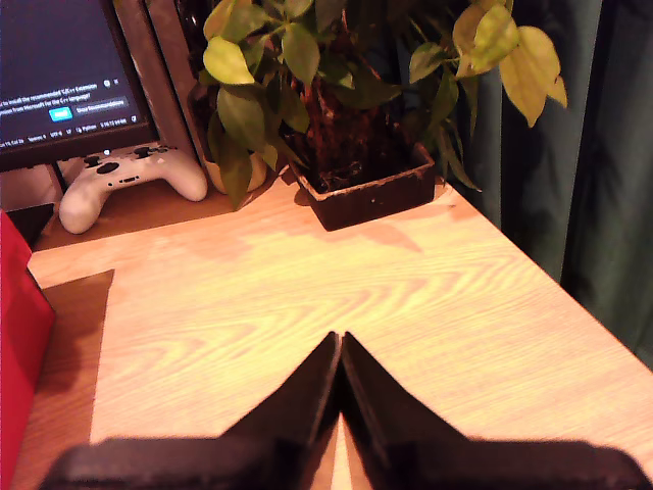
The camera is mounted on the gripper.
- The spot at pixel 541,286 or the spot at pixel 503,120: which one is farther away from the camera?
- the spot at pixel 503,120
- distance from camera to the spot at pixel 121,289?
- ~16.5 inches
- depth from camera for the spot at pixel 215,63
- ~14.5 inches
